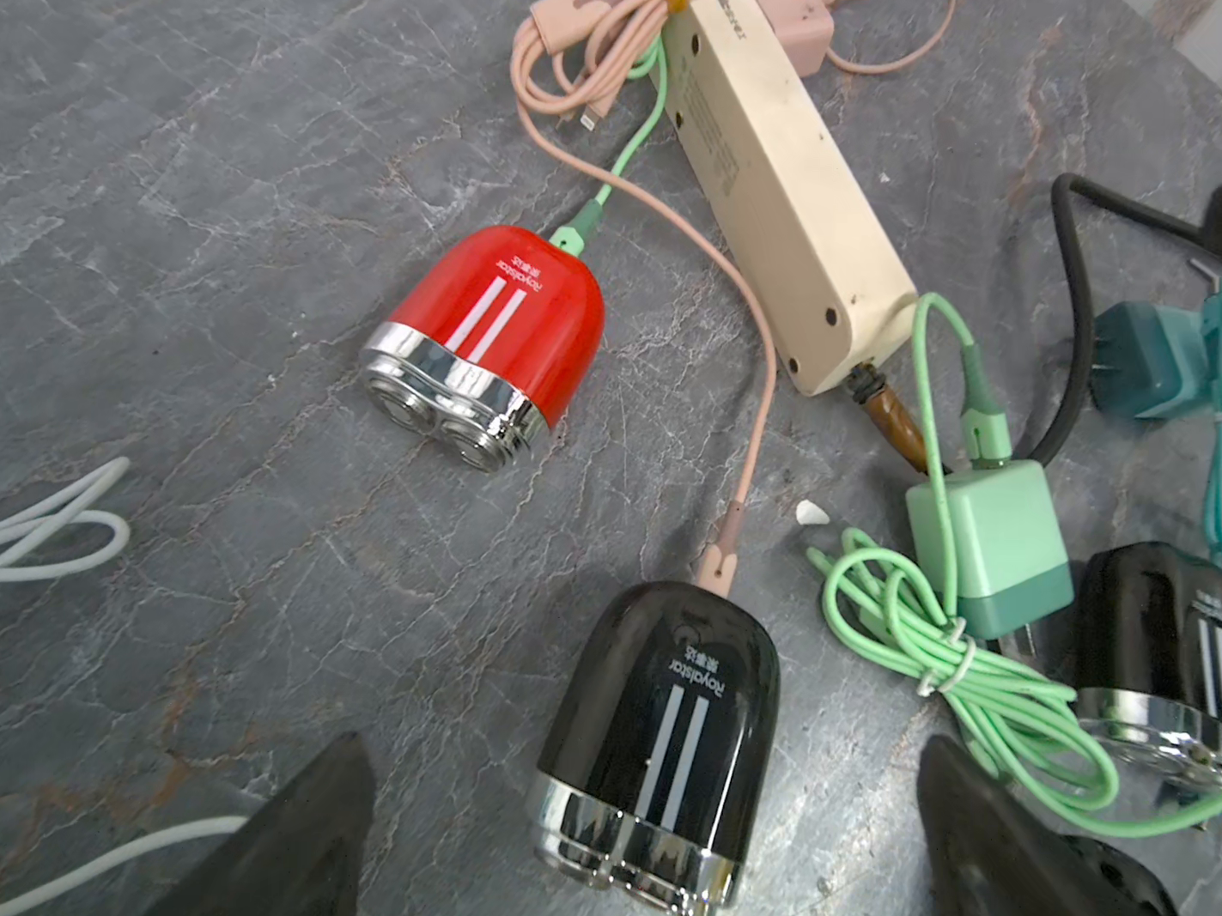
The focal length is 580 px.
What's the distance from my viewpoint to the black shaver? (in m) Round it.
approximately 0.14 metres

Does the black shaver measure wider than 0.03 metres across? Answer yes or no.
yes

Work out how far the grey table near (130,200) is from the camera's viewpoint. (in m) Round it.
approximately 0.19 metres

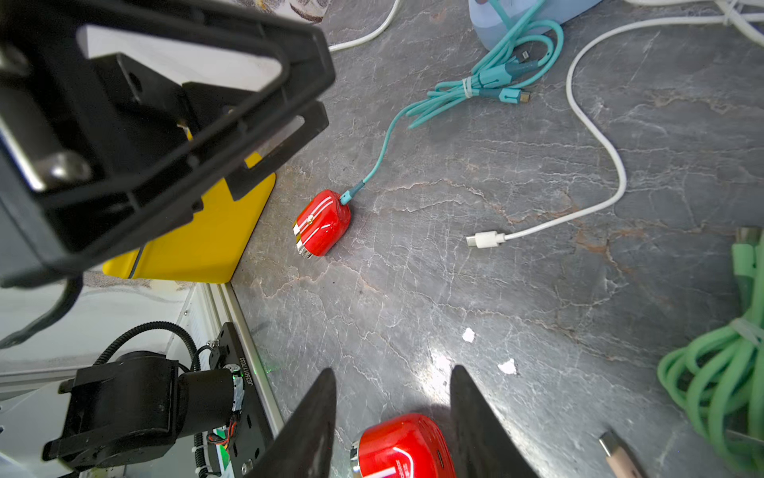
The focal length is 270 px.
What's the distance from my viewpoint to the red electric shaver? (in m) Round it.
approximately 0.28 metres

Does the red electric shaver measure wider than 0.1 metres across? Answer yes or no.
no

Work out how far the yellow bin is from the camera's viewpoint. (in m) Round it.
approximately 0.40 metres

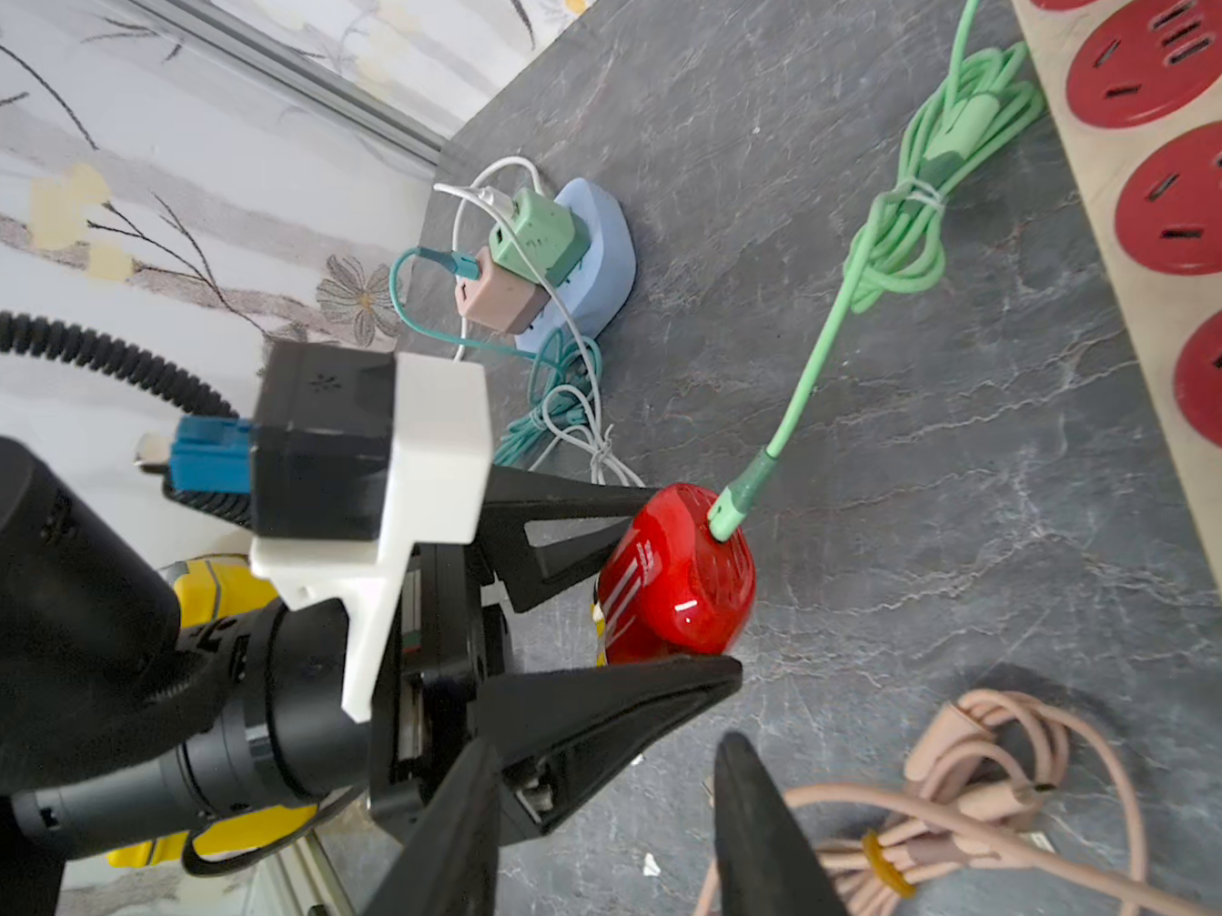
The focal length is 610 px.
What's the distance from my viewpoint to the shaver? (in m) Round it.
approximately 0.17 metres

Does the shaver measure wider than 0.11 metres across? Answer yes or no.
no

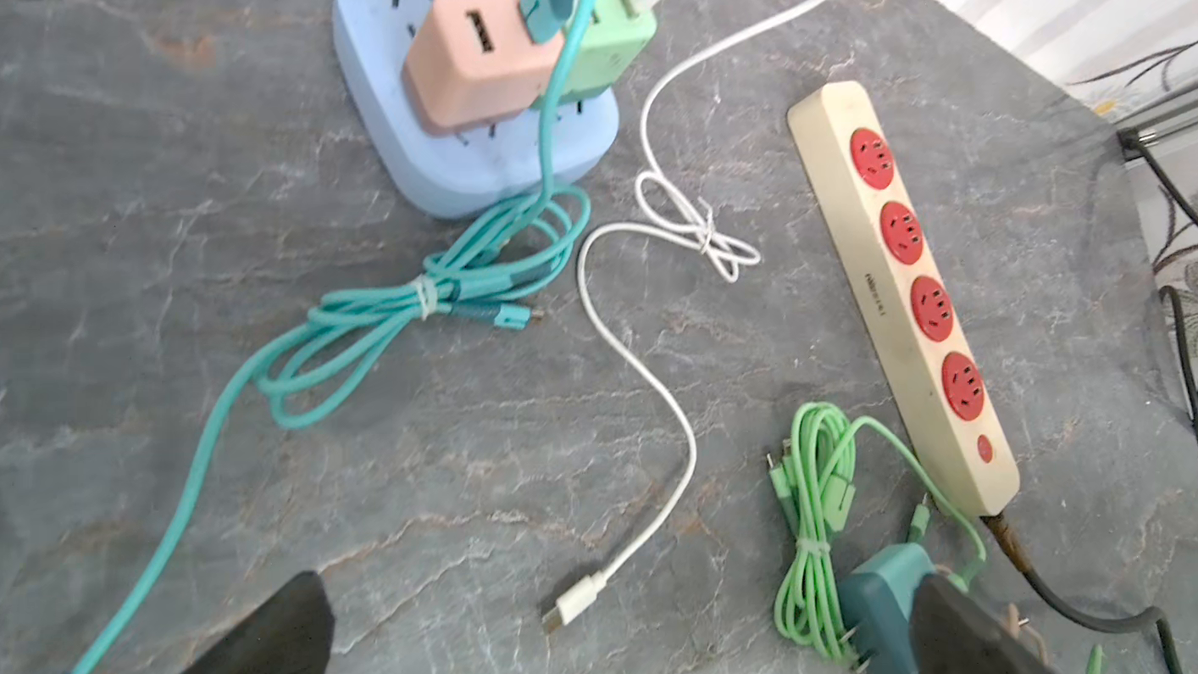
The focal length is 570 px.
What's the distance from my viewpoint to the pink charger? (in m) Round it.
approximately 0.17 metres

Does the beige power strip measure wider than 0.1 metres across? Answer yes or no.
no

